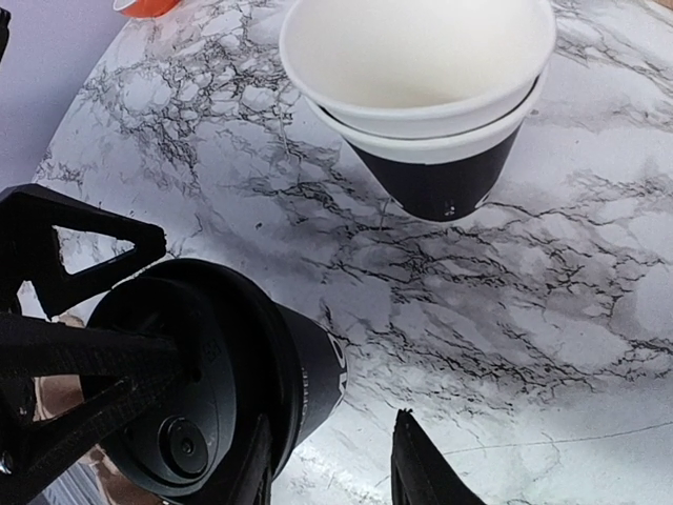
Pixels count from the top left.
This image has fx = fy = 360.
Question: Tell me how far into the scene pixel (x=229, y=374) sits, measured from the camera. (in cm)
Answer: 9.1 cm.

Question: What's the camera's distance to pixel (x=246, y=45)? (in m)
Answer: 0.306 m.

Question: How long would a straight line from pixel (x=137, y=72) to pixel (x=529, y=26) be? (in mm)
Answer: 442 mm.

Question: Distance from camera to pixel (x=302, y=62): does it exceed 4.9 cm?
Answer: Yes.

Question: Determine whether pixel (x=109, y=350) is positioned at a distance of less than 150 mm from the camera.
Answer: Yes.

